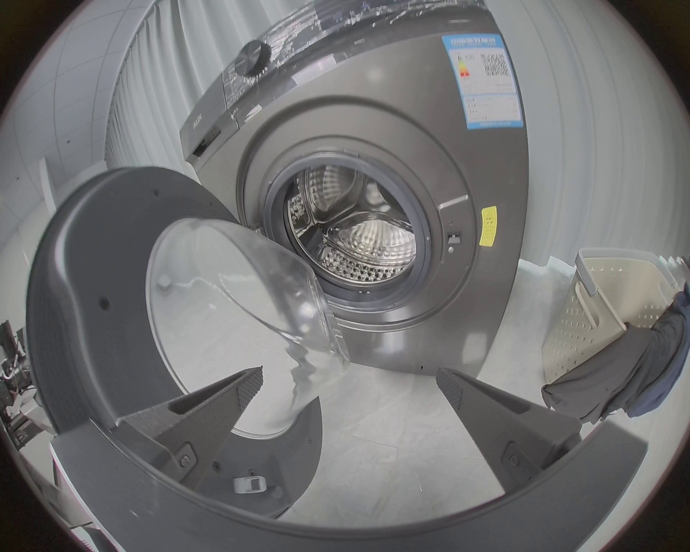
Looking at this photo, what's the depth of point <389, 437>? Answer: Roughly 40.5 centimetres.
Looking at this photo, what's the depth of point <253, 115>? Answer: Roughly 21.3 centimetres.
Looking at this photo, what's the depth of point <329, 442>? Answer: Roughly 43.4 centimetres.
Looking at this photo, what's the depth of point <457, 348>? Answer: Roughly 37.1 centimetres.
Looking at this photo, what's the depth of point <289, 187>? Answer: Roughly 32.9 centimetres.
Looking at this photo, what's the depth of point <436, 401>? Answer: Roughly 44.1 centimetres.
